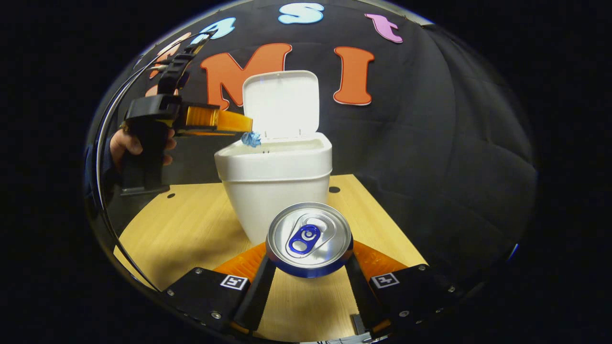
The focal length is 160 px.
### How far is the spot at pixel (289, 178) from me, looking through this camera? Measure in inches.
8.7 in, roughly.

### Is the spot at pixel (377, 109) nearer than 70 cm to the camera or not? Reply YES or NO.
YES

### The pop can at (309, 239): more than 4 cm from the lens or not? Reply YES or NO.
YES

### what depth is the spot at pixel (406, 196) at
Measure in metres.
About 0.657 m.

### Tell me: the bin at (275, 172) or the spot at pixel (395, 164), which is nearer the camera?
The bin at (275, 172).

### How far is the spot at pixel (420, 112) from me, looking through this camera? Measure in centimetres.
Estimated at 46.1 cm.

